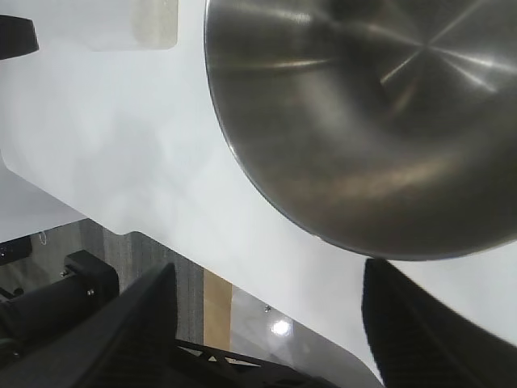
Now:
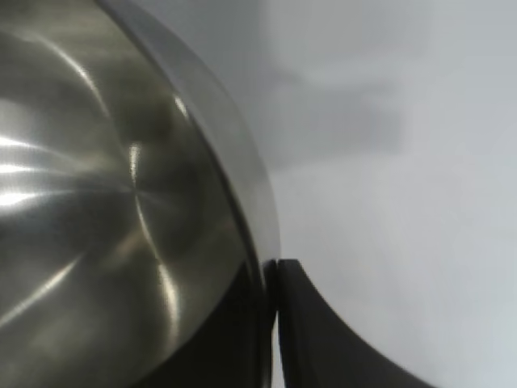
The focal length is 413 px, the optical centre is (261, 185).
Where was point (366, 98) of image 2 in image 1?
out of view
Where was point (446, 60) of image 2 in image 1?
out of view
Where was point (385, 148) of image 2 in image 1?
out of view
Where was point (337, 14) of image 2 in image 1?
out of view
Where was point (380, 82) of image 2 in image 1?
out of view
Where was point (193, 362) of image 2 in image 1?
on the gripper
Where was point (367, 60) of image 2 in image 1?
out of view
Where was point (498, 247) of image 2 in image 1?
out of view
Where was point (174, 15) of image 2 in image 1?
out of view
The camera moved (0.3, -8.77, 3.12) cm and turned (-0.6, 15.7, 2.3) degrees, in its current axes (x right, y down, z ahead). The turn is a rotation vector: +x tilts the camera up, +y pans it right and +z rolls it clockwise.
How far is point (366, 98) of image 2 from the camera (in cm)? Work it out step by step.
Match in image 1: out of view, so can't triangulate
Depth by eye ≈ 24.4 cm
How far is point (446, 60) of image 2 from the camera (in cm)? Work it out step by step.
Match in image 1: out of view, so can't triangulate
Depth by eye ≈ 22.7 cm
